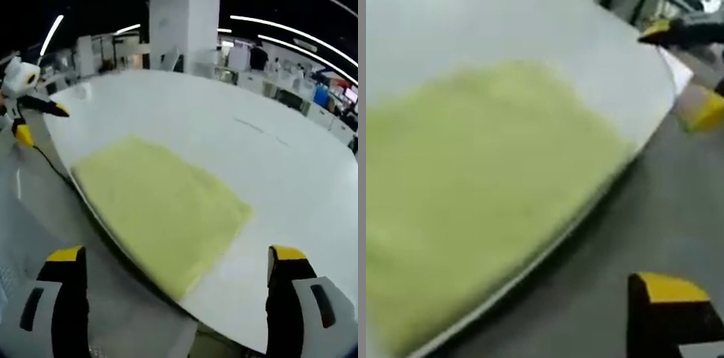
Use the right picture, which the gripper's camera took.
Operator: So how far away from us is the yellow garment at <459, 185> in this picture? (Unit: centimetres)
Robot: 30.1
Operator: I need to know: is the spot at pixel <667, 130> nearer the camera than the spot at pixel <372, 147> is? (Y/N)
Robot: N
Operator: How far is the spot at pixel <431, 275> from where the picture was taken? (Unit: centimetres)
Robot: 23.9
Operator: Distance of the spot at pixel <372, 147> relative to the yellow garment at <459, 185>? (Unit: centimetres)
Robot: 9.4
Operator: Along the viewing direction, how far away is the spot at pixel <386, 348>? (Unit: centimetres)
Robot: 19.1
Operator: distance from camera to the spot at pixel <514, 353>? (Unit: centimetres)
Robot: 23.3
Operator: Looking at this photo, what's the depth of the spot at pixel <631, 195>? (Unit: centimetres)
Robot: 39.7
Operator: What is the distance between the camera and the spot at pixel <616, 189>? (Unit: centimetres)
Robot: 39.2
